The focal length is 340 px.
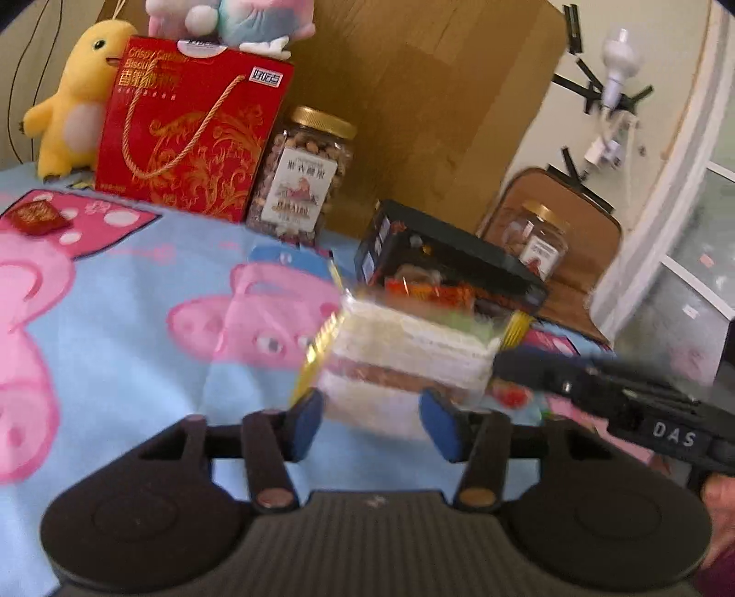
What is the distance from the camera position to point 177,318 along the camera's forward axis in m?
0.204

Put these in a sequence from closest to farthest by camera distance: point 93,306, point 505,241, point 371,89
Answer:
1. point 93,306
2. point 371,89
3. point 505,241

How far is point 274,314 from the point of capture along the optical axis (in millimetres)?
256

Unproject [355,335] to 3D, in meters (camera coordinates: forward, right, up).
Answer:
(0.144, -0.009, -0.008)

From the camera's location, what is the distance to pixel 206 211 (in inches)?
13.99

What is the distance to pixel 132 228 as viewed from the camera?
0.262 metres

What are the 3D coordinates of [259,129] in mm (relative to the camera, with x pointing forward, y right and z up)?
(316, -127, 203)

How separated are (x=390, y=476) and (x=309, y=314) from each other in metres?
0.149

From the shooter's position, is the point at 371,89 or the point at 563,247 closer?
the point at 371,89

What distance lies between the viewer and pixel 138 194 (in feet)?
1.032

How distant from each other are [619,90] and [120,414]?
73.0 centimetres

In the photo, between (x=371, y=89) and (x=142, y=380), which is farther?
(x=371, y=89)

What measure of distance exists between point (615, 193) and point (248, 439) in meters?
0.821

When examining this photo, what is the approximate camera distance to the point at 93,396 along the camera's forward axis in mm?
128

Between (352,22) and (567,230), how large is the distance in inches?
18.54

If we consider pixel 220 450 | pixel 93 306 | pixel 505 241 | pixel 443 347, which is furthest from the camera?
pixel 505 241

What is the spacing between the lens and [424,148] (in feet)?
1.619

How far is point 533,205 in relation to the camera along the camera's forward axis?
19.66 inches

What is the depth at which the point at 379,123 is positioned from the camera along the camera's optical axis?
0.458 meters

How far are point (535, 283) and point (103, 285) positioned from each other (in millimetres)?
407

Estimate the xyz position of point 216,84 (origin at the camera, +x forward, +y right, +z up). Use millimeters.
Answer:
(270, -169, 245)

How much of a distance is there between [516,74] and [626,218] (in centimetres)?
45.4
